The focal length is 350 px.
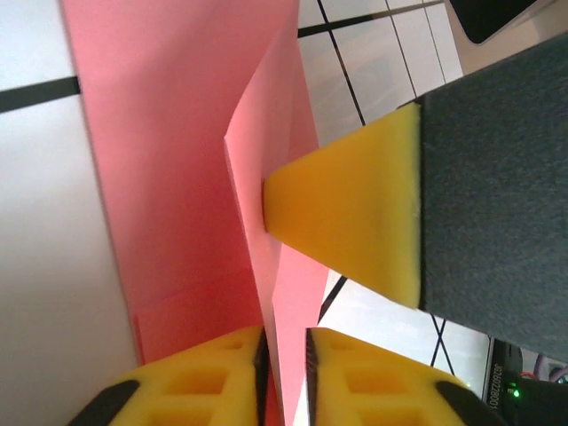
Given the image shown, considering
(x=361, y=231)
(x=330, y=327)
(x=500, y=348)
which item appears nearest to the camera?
(x=361, y=231)

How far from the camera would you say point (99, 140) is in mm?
81

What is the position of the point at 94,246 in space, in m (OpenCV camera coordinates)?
(-0.042, 0.007, 0.078)

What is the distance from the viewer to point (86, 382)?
0.073 metres

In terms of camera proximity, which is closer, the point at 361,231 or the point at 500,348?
the point at 361,231

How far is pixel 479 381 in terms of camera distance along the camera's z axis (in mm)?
288

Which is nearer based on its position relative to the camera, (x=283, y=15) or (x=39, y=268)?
(x=39, y=268)

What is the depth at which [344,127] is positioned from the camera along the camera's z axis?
0.171 meters

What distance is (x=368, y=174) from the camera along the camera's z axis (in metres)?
0.062

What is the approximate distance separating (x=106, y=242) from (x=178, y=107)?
0.142 feet

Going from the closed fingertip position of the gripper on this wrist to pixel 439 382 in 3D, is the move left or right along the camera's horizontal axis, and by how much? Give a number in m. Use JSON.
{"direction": "right", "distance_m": 0.027}

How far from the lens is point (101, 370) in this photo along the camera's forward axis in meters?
0.075

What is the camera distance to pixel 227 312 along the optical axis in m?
0.103

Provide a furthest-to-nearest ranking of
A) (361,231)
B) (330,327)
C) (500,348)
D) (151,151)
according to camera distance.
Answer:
(500,348) > (330,327) > (151,151) > (361,231)

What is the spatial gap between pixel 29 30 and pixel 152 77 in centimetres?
2.8

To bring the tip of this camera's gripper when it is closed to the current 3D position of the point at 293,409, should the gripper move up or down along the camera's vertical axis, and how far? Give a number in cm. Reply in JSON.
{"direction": "down", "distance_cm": 2.9}

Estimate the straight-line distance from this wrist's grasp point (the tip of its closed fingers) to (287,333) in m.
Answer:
0.018

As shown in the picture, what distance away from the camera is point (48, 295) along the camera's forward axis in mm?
70

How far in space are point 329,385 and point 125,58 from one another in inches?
3.54

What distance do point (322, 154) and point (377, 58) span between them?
6.95 inches

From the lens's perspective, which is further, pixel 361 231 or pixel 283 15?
pixel 283 15

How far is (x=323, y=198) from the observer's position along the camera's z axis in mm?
71

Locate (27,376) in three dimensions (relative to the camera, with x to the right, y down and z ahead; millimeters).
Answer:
(-48, 30, 65)

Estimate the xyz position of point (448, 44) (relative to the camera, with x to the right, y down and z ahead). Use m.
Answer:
(0.177, -0.181, 0.371)

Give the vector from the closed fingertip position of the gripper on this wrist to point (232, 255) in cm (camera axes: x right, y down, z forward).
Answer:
(-1.7, -2.2, 1.4)

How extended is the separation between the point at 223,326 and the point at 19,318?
5.0 centimetres

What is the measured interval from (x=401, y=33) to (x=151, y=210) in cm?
24.6
